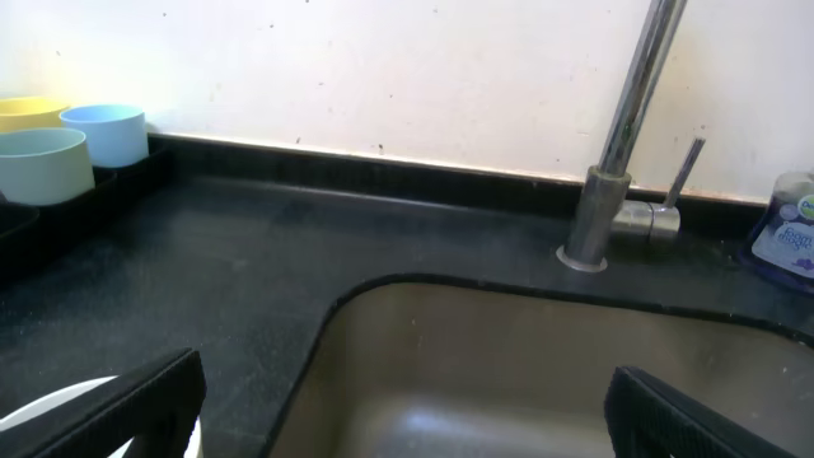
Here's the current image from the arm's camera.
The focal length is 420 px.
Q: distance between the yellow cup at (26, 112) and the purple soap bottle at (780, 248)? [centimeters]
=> 79.4
